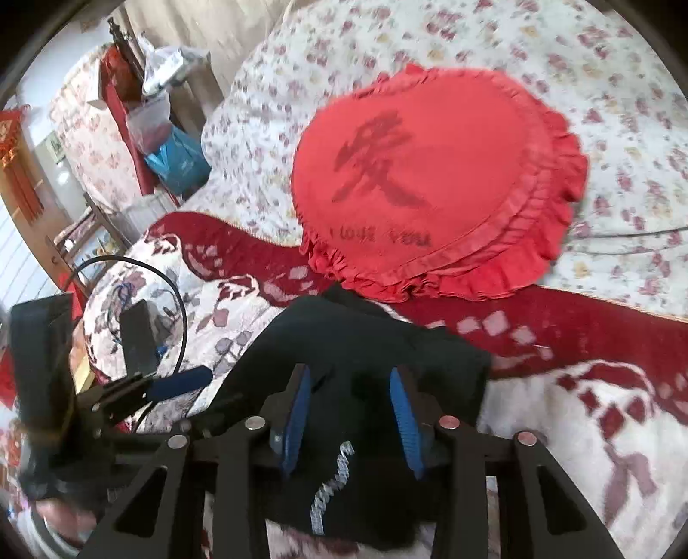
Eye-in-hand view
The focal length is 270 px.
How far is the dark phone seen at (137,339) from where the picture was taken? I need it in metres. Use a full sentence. Seen from the camera, the dark phone seen at (137,339) lies at a depth of 0.367 m.
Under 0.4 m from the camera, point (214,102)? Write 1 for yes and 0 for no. 0
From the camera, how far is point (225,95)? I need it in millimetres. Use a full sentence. From the lens, point (225,95) is about 741 mm away.
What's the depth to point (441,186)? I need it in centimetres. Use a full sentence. Looking through the camera, point (441,186) is about 23.7 cm away.
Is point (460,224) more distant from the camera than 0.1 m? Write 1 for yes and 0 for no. 1
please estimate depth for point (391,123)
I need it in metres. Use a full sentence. Relative to the camera, point (391,123) sits at a depth of 0.250 m.
